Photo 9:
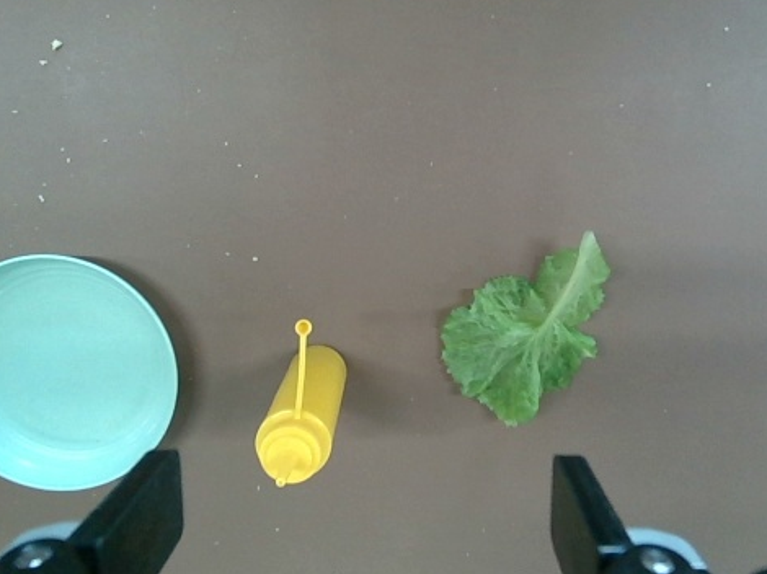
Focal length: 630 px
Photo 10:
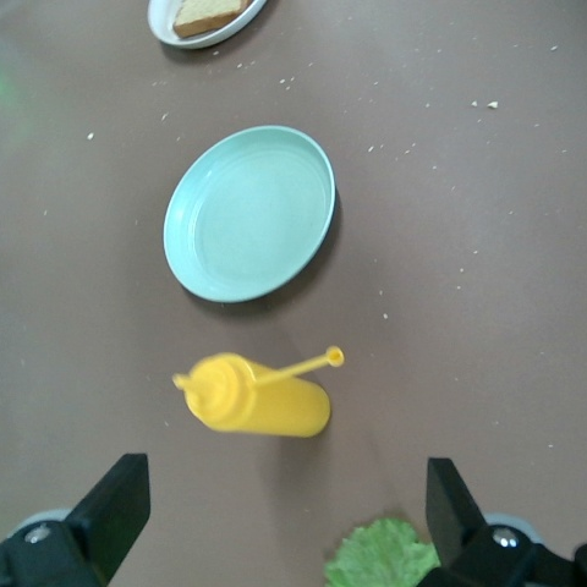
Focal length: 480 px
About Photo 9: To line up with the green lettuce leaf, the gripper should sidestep right.
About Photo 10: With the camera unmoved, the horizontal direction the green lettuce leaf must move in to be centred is left.
